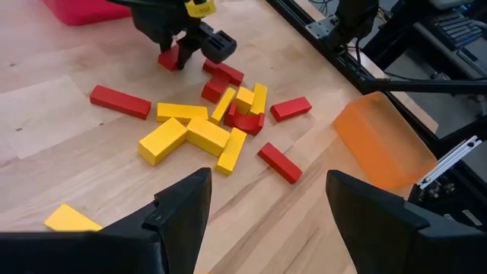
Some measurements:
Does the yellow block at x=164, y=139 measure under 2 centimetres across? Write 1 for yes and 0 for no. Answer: 0
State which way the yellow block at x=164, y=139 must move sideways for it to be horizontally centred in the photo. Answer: right
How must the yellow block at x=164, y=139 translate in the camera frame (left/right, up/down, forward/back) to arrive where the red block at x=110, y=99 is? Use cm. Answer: 7.9 centimetres left, 5.5 centimetres up, 1.4 centimetres forward
